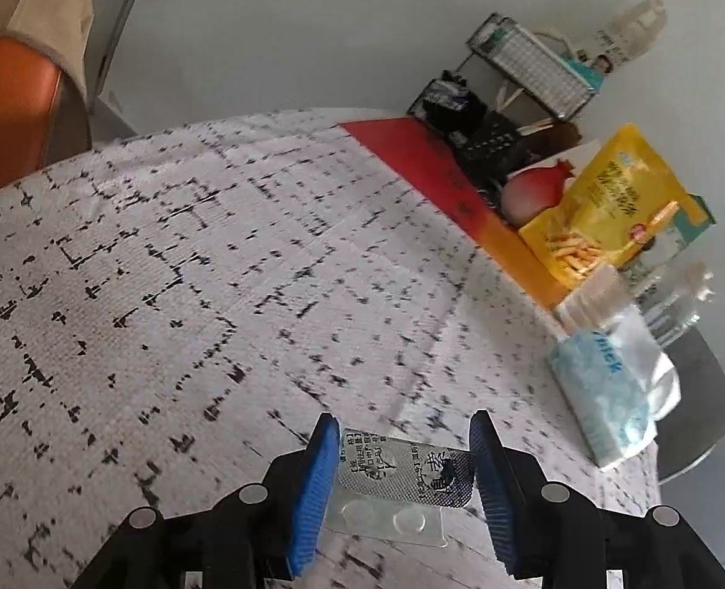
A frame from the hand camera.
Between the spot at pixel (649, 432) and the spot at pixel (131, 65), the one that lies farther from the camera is the spot at pixel (131, 65).
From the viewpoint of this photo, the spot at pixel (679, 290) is 45.7 cm away.
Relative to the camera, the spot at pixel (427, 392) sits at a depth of 23.6 cm.
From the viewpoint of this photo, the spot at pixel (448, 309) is 31.5 cm away.
